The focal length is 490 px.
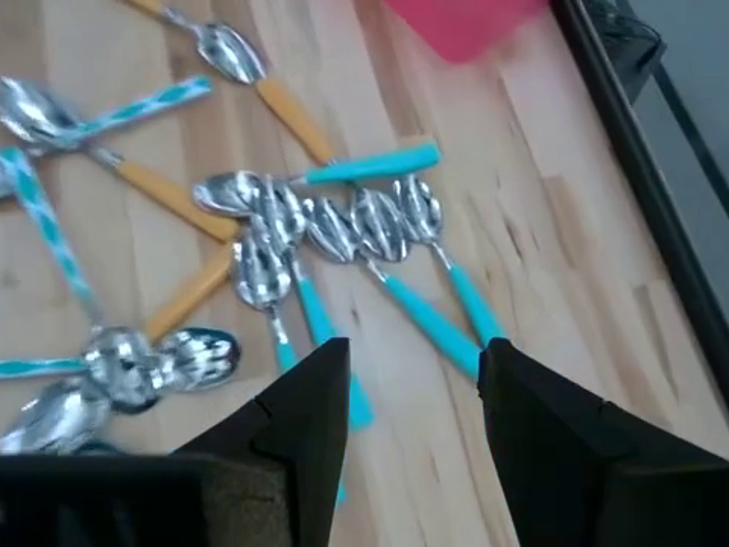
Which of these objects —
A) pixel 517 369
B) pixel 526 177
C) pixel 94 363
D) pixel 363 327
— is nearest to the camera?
pixel 517 369

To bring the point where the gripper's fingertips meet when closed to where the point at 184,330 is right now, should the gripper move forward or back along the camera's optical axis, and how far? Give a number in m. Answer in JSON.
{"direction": "forward", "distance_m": 0.220}

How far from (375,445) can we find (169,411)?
14.0cm

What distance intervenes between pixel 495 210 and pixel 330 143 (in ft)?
0.513

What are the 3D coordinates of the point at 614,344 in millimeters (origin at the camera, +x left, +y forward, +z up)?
(-212, 414, -60)

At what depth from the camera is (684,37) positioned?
6.565ft

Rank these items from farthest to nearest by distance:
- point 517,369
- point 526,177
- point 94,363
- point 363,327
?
point 526,177, point 363,327, point 94,363, point 517,369

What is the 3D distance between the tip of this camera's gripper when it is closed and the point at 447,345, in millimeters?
270

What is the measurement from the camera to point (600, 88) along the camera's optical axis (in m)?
0.498

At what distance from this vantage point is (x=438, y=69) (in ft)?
1.568

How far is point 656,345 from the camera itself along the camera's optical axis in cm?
42.3

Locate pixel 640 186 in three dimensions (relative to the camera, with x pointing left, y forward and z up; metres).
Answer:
(-0.267, 0.473, 0.085)

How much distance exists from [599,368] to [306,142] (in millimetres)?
305

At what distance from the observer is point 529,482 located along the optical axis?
7.9 centimetres

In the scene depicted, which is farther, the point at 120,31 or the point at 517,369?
the point at 120,31

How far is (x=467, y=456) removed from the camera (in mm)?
353

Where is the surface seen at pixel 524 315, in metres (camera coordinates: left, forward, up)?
(-0.132, 0.405, -0.034)

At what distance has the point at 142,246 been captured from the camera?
35.1 cm

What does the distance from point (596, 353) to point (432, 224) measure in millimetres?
174

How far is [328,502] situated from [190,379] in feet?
0.852

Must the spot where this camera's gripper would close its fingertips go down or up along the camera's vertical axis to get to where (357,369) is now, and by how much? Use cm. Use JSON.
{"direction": "down", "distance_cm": 5.1}

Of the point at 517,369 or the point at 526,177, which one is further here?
the point at 526,177

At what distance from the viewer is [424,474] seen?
0.341 metres

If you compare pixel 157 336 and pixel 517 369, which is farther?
pixel 157 336

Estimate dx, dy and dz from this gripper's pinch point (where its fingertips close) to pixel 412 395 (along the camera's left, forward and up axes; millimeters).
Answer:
(-24, 250, -71)

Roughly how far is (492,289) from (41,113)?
1.196 ft

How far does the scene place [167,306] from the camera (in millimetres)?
338
